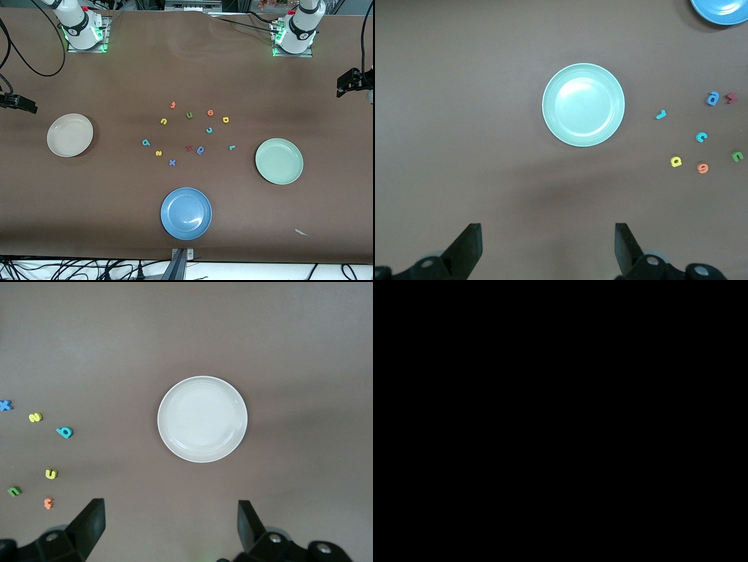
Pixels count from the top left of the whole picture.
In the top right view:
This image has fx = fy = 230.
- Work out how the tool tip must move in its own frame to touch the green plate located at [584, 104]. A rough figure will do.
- Right by 2 inches, then up by 5 inches, then forward by 16 inches.
